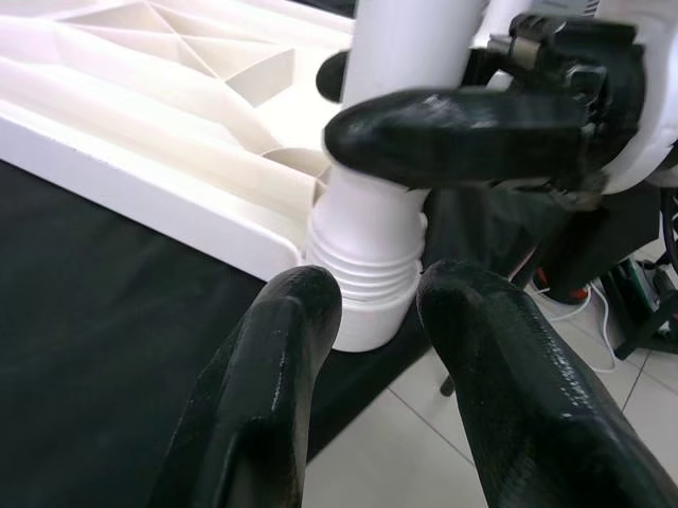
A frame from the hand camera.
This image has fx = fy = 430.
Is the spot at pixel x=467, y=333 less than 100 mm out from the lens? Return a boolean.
True
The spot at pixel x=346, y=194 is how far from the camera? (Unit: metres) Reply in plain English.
From where the picture was taken, the spot at pixel x=346, y=194 is about 0.173 m away.
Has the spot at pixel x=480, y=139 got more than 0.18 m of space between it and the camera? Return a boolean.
False
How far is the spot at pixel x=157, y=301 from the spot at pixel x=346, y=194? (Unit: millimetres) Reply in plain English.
A straight line from the spot at pixel x=157, y=301 to the spot at pixel x=346, y=194 would be 119 mm long.
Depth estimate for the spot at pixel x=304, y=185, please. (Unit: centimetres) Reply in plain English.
The spot at pixel x=304, y=185 appears at a camera distance of 22.9 cm.
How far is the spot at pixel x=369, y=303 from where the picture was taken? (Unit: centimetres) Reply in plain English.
The spot at pixel x=369, y=303 sits 19.6 cm from the camera.
